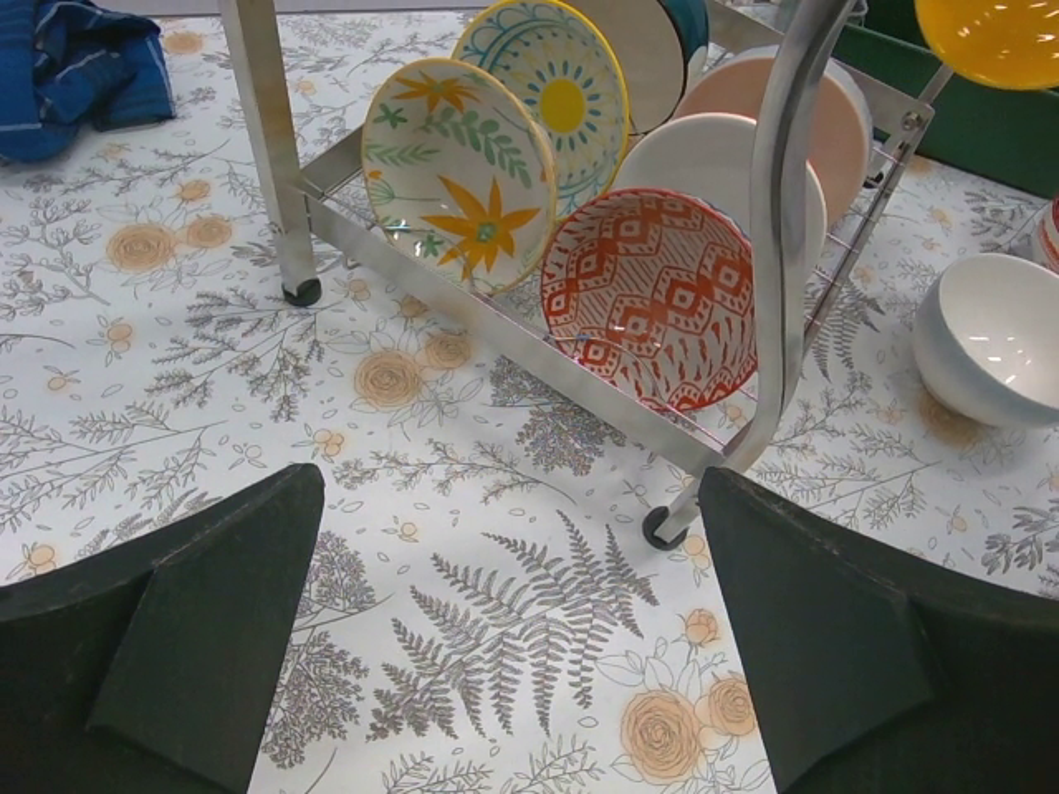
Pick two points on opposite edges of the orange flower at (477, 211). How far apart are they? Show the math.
True size: about 5.4 cm
Endpoints: (447, 262), (496, 182)
Size in the image = sqrt((496 - 447)^2 + (262 - 182)^2) = 94 px
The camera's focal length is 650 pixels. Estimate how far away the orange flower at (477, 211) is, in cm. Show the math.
Depth = focal length * true size / size in the image = 650 * 5.4 / 94 = 37.3 cm
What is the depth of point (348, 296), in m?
0.41
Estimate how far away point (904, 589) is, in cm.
7.8
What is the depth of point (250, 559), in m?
0.11
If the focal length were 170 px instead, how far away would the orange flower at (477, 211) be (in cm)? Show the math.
Depth = focal length * true size / size in the image = 170 * 5.4 / 94 = 9.8 cm
